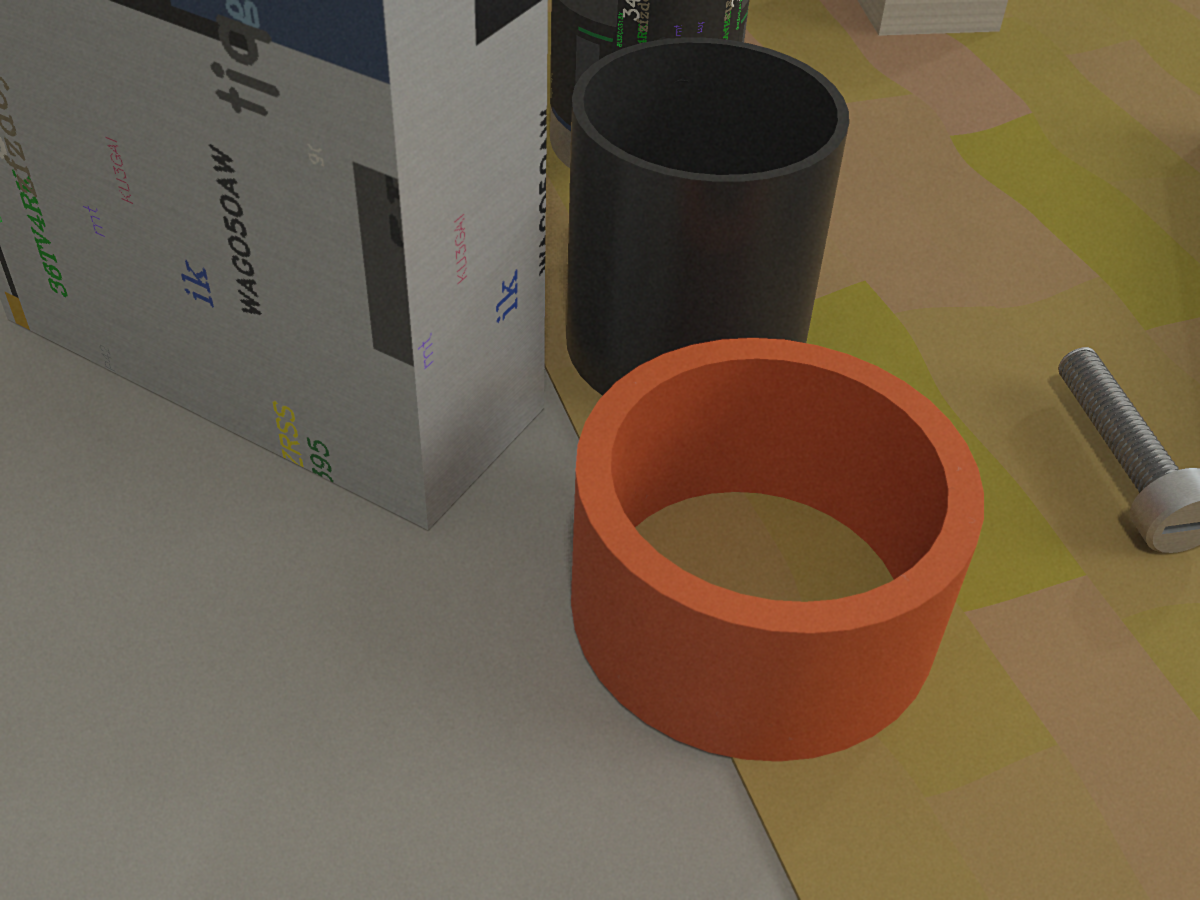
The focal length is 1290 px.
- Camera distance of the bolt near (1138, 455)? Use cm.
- around 34.8 cm
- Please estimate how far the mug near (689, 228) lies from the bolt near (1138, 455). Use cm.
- around 13.7 cm
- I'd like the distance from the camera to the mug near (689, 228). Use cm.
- around 32.5 cm
